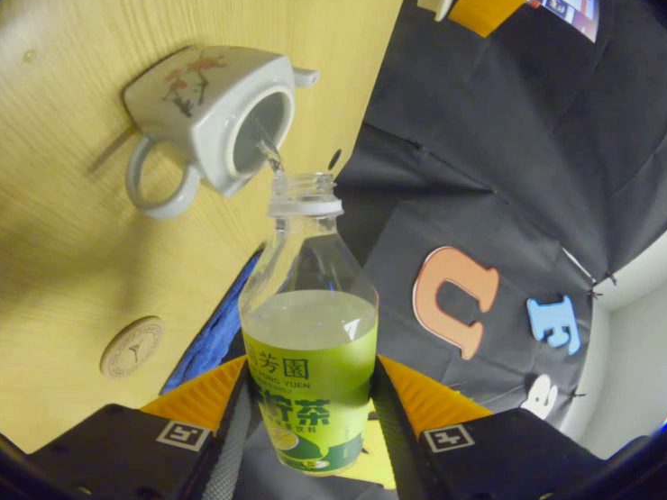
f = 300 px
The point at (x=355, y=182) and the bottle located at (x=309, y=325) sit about 853 millimetres from each other.
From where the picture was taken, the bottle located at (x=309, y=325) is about 103 millimetres away.
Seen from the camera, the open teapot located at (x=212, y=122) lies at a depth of 96 millimetres.
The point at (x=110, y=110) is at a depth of 101 millimetres.
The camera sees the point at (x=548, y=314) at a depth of 918 millimetres.
